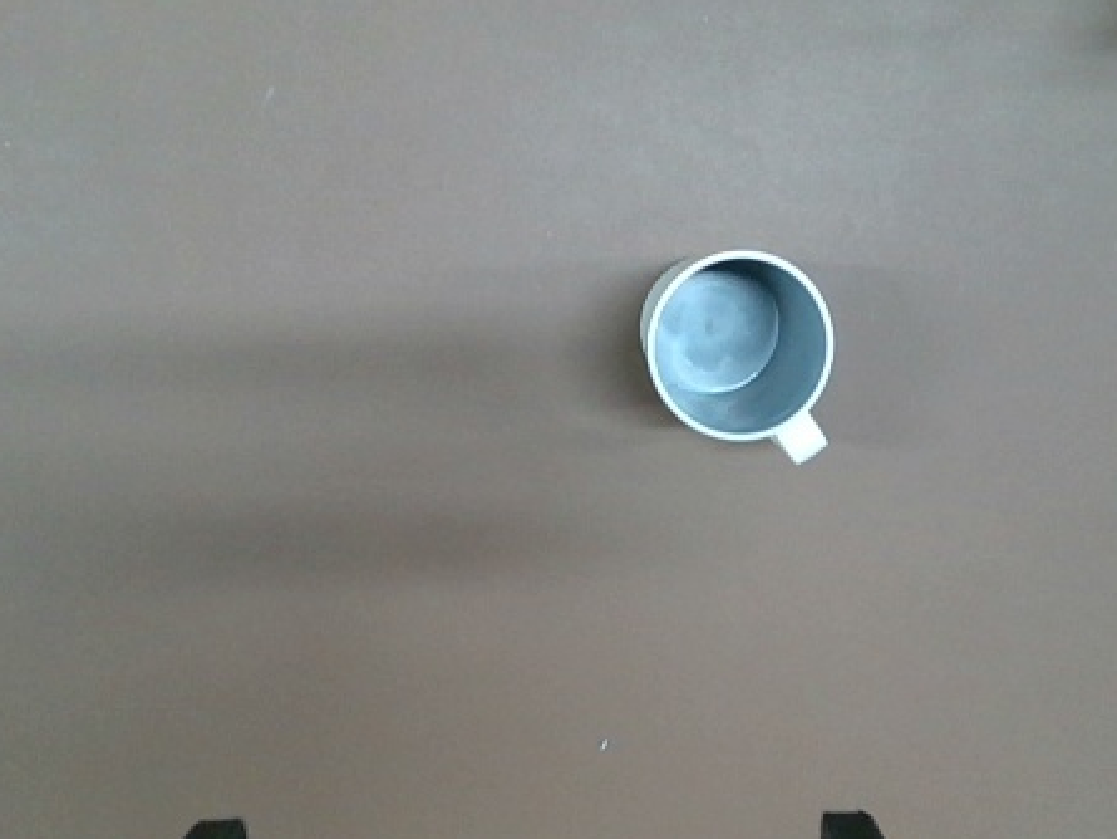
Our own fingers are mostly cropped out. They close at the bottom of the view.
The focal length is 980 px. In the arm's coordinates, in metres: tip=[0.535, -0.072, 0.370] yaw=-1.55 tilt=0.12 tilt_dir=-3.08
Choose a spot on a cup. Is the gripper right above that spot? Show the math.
Cup: pixel (739, 345)
Where the gripper would land: (573, 424)
Offset right in the picture ~ 0.089 m
Offset up in the picture ~ 0.043 m
Picture right, in the arm's axes = (cos(yaw), sin(yaw)) = (cos(-1.55), sin(-1.55)) = (0.021, -1.000)
Picture up, in the arm's axes = (-sin(yaw), cos(yaw)) = (1.000, 0.021)
Move = offset right * picture right + offset up * picture up = 0.089 * (0.021, -1.000) + 0.043 * (1.000, 0.021) = (0.045, -0.088) m
Goal = tip + move = (0.535, -0.072) + (0.045, -0.088) = (0.580, -0.160) m
Distance to move = sqrt(0.045**2 + (-0.088)**2) = 0.099 m
Lined up (within 0.02 m)? 0.099 >= 0.02, so no
